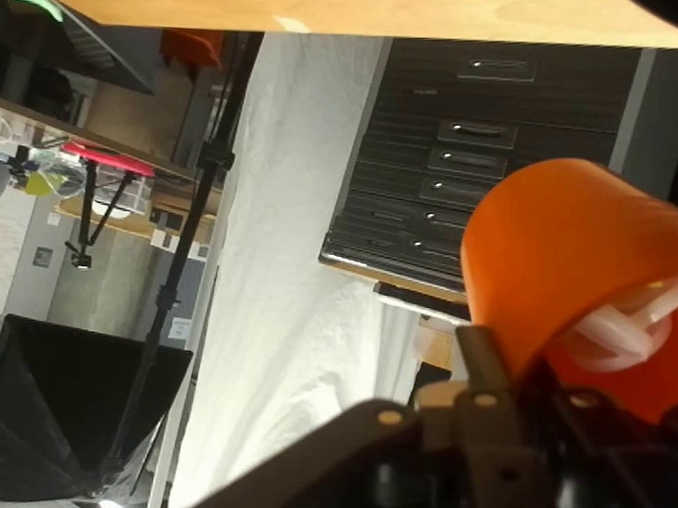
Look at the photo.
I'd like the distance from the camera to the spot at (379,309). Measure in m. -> 2.33
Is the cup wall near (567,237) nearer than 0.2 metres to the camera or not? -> Yes
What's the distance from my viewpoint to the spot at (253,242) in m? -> 1.91
